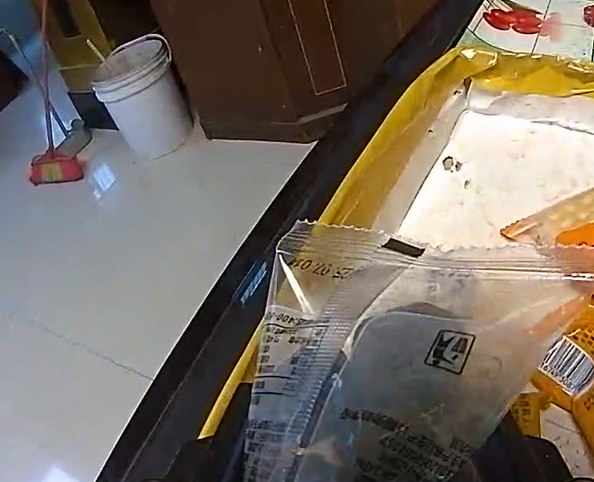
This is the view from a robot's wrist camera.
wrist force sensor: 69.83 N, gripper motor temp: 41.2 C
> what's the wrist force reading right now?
69.83 N
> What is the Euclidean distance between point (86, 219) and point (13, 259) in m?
~0.34 m.
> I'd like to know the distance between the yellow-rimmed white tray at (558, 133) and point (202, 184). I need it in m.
~1.47 m.
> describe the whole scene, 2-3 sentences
The camera looks down at a dark-edged table holding a white tray with a yellow rim and some orange and yellow packets inside, with a transparent printed bag in the foreground. Past the table edge is a shiny pale tiled floor with a bucket and a broom. Dark brown wooden furniture stands at the top of the view.
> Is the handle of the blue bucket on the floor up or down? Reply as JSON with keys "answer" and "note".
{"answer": null, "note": "The bucket on the floor is white, not blue; its handle is resting around the rim."}
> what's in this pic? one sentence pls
A clear printed plastic bag is in front of the camera over a white tray with a yellow rim, with a tiled floor and cleaning gear off to the left.
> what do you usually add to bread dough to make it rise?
Yeast
